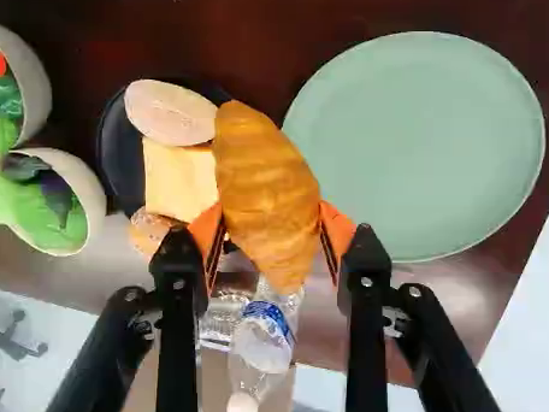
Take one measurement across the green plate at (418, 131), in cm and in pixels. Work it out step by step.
True span: about 24.4 cm
Edge pixels: (340, 54), (506, 219)
Span in pixels = sqrt((506 - 340)^2 + (219 - 54)^2) = 234 px
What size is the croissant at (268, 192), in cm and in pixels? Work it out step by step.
True span: about 13.0 cm
Edge pixels: (249, 107), (292, 291)
Span in pixels = sqrt((292 - 249)^2 + (291 - 107)^2) = 189 px
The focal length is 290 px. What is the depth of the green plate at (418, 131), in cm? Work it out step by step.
Distance = focal length * true span / span in pixels = 290 * 24.4 / 234 = 30.2 cm
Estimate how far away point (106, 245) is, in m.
0.479
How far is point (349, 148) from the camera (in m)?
0.320
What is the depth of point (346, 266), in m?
0.133
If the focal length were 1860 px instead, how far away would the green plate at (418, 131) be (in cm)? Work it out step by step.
Distance = focal length * true span / span in pixels = 1860 * 24.4 / 234 = 193.9 cm
